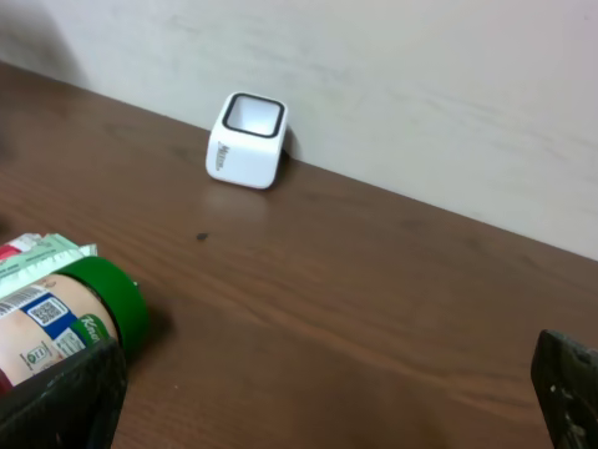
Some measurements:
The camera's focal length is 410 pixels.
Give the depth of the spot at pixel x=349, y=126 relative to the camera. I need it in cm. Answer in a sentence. The spot at pixel x=349, y=126 appears at a camera distance of 57.2 cm.
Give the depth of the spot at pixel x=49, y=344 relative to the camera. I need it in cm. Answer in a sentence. The spot at pixel x=49, y=344 appears at a camera distance of 20.8 cm.
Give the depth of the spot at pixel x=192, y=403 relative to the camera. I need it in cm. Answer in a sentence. The spot at pixel x=192, y=403 appears at a camera distance of 25.8 cm.
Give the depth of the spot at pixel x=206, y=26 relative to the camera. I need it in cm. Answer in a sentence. The spot at pixel x=206, y=26 appears at a camera distance of 56.5 cm.
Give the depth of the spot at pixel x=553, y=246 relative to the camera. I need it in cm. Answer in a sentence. The spot at pixel x=553, y=246 appears at a camera distance of 56.2 cm.
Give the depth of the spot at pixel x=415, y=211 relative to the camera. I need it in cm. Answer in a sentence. The spot at pixel x=415, y=211 appears at a camera distance of 55.6 cm.
